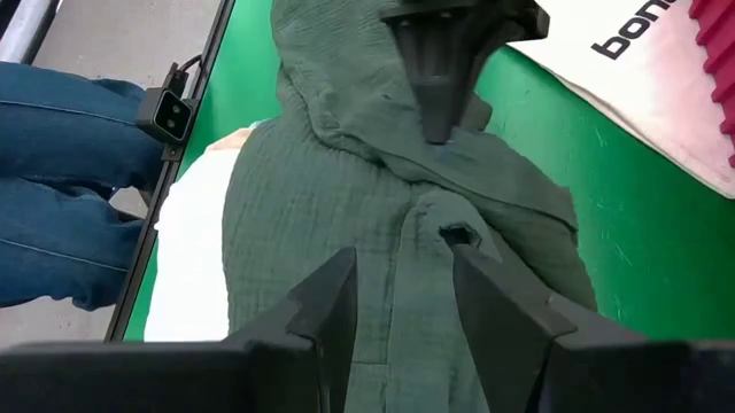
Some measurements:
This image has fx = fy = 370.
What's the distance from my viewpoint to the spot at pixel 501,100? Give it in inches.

approx. 14.8 in

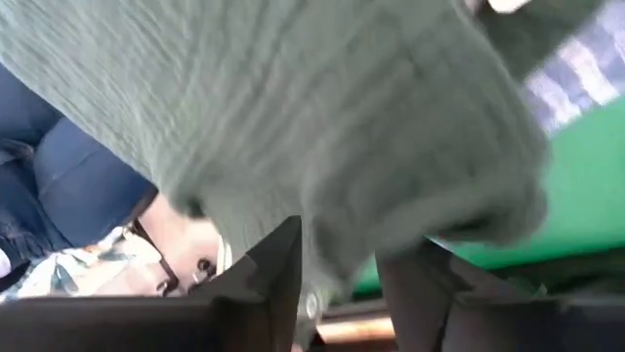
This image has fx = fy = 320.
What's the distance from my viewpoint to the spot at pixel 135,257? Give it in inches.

approx. 76.6 in

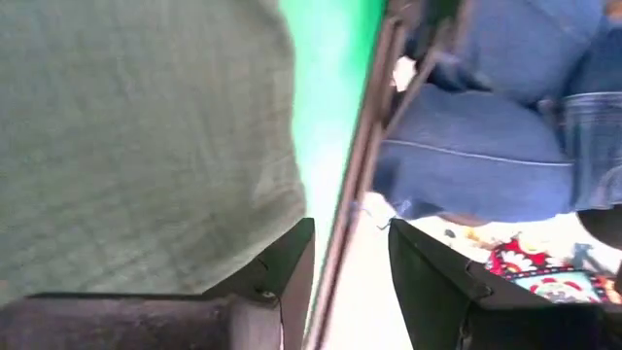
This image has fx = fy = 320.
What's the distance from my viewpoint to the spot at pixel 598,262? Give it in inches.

approx. 53.7 in

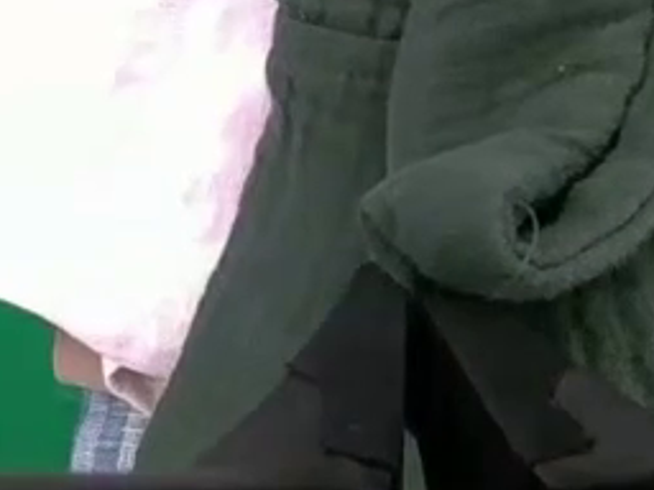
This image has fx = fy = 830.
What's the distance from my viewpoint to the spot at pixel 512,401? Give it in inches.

approx. 2.8 in

